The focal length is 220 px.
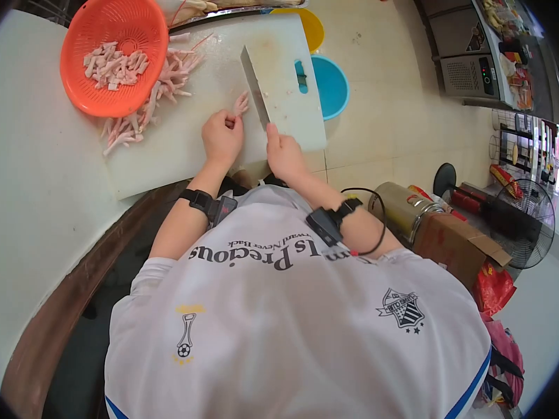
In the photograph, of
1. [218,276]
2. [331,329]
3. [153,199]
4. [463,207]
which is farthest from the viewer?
[463,207]

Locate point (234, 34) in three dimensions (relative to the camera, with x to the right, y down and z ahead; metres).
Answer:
(-0.106, -0.439, 0.392)

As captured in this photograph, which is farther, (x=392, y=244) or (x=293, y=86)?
(x=293, y=86)

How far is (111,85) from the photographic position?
0.329 metres

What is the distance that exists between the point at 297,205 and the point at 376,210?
54.23 inches

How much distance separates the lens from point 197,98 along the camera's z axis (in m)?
0.434

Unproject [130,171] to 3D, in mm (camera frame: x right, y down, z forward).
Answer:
(-396, -102, 463)

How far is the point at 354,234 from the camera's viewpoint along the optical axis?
0.367 meters

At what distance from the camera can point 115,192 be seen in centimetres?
46.2

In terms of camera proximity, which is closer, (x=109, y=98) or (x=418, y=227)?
(x=109, y=98)

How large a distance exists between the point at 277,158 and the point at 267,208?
9.9 centimetres

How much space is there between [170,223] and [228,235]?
0.396 feet

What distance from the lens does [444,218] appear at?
981 mm

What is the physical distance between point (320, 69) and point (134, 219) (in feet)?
3.340

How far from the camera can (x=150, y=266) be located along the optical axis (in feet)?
0.963

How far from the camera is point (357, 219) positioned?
0.373 meters

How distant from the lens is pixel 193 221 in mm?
350

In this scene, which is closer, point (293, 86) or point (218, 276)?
point (218, 276)

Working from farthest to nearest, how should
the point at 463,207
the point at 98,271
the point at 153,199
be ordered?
the point at 463,207
the point at 153,199
the point at 98,271

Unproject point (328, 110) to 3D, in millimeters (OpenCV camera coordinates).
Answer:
(247, -491, 963)

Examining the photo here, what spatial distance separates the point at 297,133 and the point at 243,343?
47.7 cm

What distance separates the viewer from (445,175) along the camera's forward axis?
1.864 meters

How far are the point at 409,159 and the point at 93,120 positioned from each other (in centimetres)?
208.6
